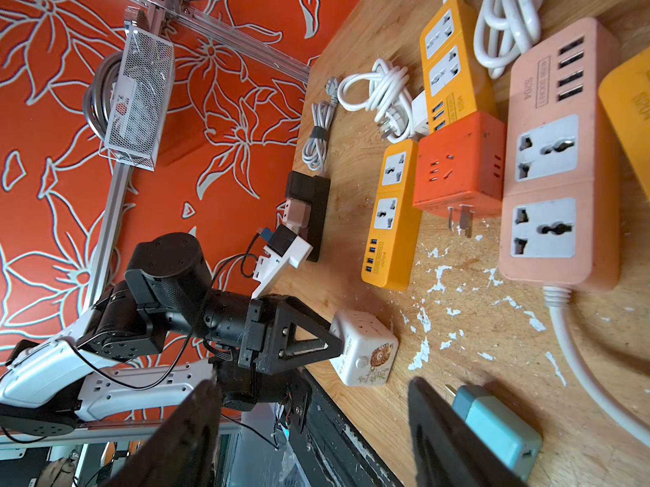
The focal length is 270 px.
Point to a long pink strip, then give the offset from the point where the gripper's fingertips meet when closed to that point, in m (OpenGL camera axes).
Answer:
(554, 169), offset (0.145, 0.092, -0.078)

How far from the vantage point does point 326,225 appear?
0.521 metres

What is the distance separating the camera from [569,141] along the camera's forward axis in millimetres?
172

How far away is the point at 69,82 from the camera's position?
23.46 inches

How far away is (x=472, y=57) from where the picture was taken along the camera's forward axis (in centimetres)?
25.3

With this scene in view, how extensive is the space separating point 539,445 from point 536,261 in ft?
0.352

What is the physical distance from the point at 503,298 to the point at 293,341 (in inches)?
7.72

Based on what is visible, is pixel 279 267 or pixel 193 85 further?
pixel 193 85

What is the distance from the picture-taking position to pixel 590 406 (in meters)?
0.166

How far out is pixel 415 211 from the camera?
0.303m

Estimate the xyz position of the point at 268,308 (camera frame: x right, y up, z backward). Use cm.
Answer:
(-6.3, -6.5, -29.6)

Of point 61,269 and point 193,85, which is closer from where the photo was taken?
point 61,269

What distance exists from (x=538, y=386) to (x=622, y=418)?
4.6 centimetres

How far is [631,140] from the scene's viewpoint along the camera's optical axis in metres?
0.145

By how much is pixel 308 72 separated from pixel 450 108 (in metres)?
0.726

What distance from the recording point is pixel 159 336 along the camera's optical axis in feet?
1.031

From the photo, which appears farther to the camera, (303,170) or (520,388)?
(303,170)

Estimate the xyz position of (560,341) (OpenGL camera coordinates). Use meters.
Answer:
(0.137, -0.054, -0.168)
